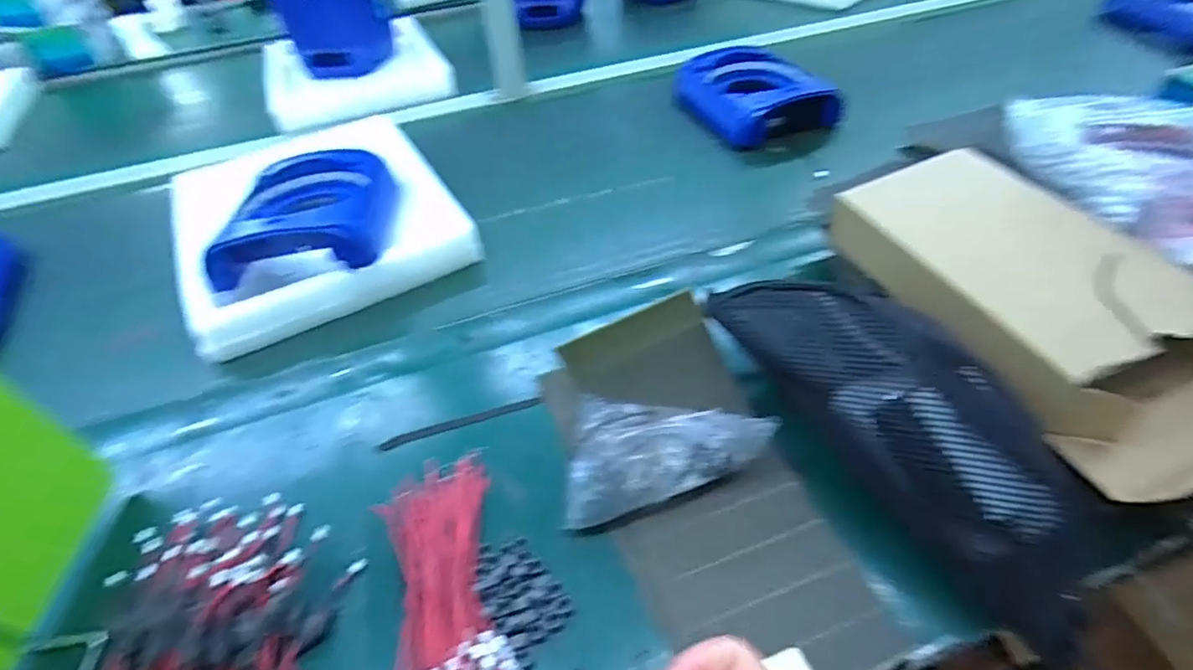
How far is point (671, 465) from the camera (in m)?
0.350
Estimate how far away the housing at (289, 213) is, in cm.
62.8
